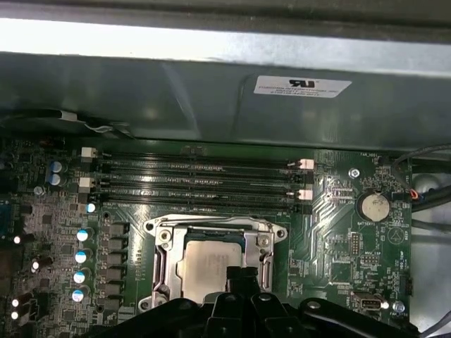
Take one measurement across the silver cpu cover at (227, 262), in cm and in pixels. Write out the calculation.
Actual size: about 8.2 cm
Edges: (154, 260), (272, 264)
Apparent size = sqrt((272 - 154)^2 + (264 - 260)^2) = 118 px
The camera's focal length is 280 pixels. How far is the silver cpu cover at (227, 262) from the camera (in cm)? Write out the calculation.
Depth = focal length * actual size / apparent size = 280 * 8.2 / 118 = 19.5 cm
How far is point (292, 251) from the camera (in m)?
0.200
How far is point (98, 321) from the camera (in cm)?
19.6
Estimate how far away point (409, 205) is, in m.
0.204
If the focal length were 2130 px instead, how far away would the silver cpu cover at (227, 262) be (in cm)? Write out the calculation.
Depth = focal length * actual size / apparent size = 2130 * 8.2 / 118 = 148.0 cm
